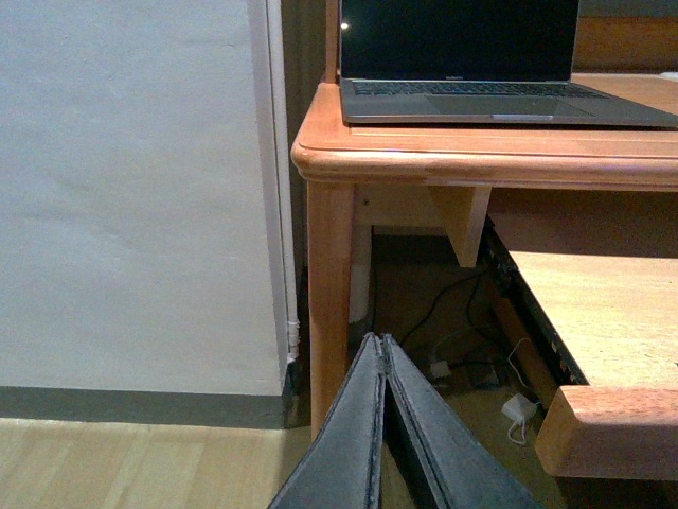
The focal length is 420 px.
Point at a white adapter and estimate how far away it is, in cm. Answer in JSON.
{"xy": [519, 410], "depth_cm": 99.8}
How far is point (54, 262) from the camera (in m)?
0.722
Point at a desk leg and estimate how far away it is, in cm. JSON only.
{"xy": [329, 287], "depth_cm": 39.1}
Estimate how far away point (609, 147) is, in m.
0.321
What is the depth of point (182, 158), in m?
0.627
